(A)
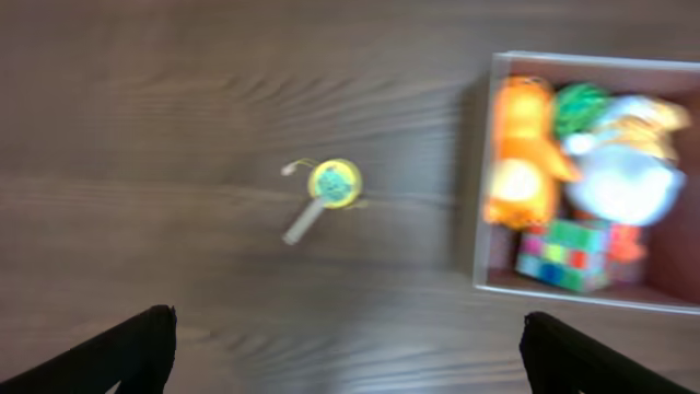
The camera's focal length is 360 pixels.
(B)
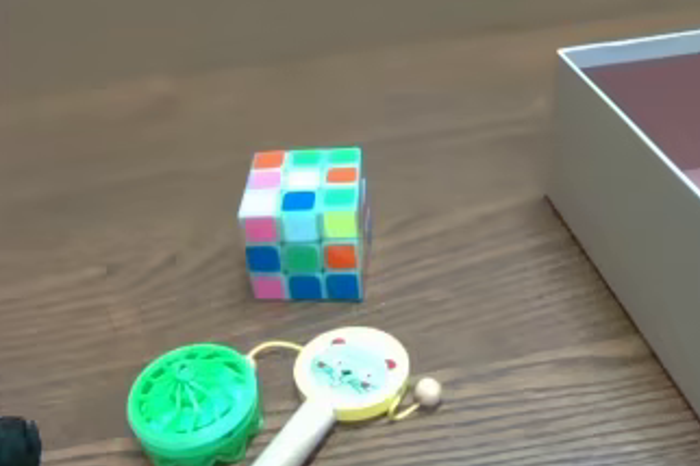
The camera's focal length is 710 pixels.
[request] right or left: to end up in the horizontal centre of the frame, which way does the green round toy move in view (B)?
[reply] Right
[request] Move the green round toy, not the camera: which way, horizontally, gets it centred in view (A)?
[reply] Left
